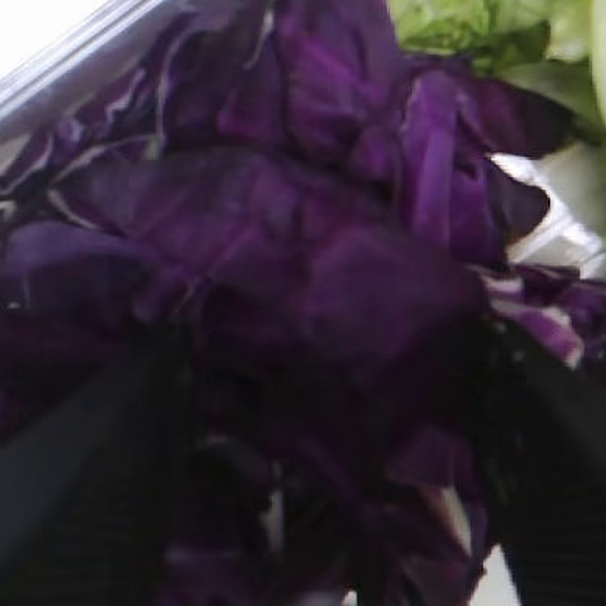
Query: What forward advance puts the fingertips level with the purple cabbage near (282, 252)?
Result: 1.3 centimetres
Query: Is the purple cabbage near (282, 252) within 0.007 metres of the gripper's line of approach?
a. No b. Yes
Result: a
